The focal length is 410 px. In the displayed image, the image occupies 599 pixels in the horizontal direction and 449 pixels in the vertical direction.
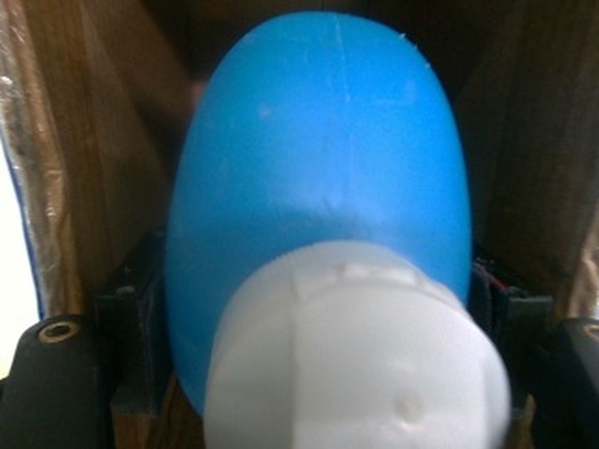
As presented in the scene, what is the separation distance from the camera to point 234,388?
55mm

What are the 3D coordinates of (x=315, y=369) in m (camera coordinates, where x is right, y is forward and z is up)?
(0.002, 0.053, -0.019)

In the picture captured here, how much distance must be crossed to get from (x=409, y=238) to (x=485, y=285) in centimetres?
2.3

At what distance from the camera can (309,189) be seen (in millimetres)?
72

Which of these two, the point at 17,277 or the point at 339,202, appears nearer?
the point at 339,202

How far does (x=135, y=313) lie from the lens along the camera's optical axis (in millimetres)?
72

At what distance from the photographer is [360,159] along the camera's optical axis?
0.073 meters

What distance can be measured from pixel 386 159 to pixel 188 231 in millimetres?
39

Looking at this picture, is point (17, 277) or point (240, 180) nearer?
point (240, 180)

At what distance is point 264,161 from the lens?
0.072 meters

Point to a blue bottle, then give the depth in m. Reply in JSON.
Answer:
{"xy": [324, 159], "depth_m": 0.072}

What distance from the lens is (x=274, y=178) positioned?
0.072 meters

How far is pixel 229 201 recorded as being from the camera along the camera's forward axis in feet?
0.240

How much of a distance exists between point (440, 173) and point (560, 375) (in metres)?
0.040

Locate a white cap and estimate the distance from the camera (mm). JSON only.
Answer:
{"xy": [356, 360], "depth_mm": 53}

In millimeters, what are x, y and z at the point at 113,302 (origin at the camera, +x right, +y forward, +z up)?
(-34, 71, -14)

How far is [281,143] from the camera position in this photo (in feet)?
0.236

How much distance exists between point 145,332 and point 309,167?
43 mm
